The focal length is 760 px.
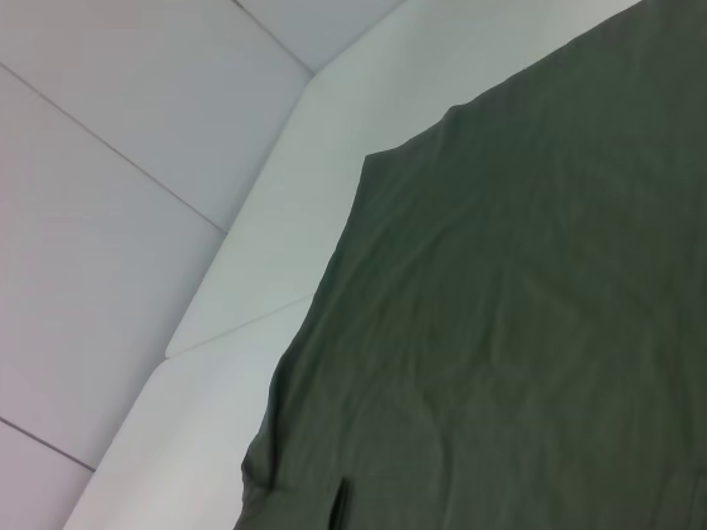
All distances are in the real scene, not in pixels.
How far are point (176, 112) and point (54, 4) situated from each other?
0.682ft

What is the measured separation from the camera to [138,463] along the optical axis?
33.33 inches

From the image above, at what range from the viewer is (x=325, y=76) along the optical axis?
49.35 inches

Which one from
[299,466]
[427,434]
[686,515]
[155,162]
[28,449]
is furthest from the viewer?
[155,162]

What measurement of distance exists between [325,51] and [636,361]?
97.3 cm

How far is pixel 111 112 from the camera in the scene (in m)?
1.064

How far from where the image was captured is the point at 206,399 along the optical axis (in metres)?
0.803

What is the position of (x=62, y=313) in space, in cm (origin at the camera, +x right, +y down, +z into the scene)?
(-36.4, 6.1, 97.7)

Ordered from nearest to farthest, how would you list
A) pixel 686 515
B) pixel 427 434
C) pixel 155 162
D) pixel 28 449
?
1. pixel 686 515
2. pixel 427 434
3. pixel 28 449
4. pixel 155 162

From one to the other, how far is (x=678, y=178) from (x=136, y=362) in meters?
0.781

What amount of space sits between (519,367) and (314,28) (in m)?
0.895

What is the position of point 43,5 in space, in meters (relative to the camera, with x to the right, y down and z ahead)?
(-0.408, -0.343, 1.027)

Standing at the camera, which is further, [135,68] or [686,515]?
[135,68]

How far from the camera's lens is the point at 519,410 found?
41.9 cm

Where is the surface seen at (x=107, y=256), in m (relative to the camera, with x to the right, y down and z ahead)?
(-0.325, -0.011, 1.027)

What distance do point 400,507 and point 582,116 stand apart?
0.301 metres

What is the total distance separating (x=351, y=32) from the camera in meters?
1.196

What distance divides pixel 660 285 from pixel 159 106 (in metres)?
0.876

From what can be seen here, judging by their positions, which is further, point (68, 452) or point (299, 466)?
point (68, 452)

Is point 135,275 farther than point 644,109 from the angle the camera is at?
Yes

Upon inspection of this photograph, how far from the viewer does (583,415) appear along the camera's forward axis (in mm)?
380

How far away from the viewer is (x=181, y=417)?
0.829m

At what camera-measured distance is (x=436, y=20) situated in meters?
0.974
